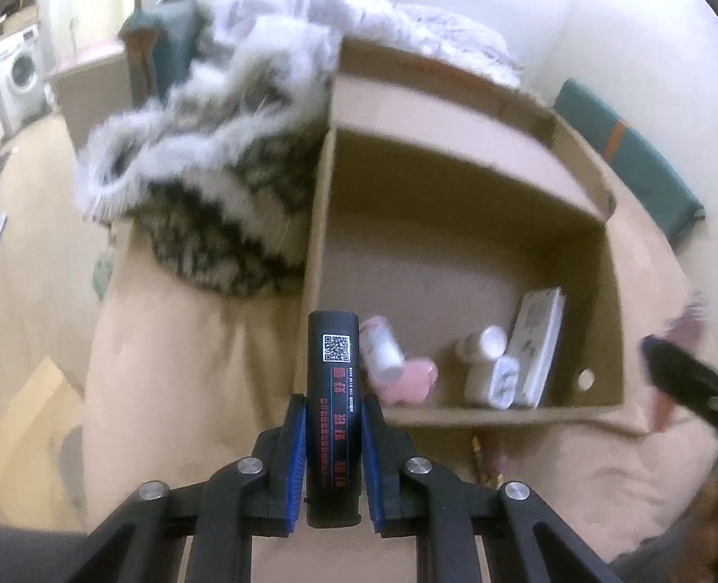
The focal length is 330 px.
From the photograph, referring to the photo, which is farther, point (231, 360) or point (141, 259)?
point (141, 259)

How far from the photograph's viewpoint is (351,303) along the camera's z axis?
281 millimetres

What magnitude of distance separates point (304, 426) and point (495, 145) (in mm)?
291

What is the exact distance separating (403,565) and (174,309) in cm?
28.5

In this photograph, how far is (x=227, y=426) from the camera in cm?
21.1

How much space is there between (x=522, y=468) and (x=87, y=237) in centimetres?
125.0

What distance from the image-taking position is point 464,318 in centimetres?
30.2

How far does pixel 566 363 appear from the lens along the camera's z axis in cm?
29.6

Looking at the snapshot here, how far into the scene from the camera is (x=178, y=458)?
0.612 feet

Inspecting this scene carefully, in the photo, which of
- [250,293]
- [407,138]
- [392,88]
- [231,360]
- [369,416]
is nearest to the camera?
[369,416]

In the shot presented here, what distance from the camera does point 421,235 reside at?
318 mm

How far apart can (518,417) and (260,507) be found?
0.189m

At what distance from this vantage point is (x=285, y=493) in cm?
6.6

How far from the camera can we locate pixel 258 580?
149mm

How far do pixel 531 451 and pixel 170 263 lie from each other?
391 millimetres

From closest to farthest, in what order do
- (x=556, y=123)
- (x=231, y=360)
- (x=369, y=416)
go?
(x=369, y=416), (x=231, y=360), (x=556, y=123)

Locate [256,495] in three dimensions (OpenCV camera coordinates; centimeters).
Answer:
(-2.4, 4.9, 6.5)

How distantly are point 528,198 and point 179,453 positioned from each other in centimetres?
35.1

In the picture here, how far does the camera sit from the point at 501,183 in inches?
9.52

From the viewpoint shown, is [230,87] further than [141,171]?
Yes

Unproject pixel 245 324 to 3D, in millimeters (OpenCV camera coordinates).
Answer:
(-96, 27, 262)

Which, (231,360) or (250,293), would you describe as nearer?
(231,360)

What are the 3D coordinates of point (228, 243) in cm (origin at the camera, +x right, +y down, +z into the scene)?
(-11.0, -4.3, 26.0)
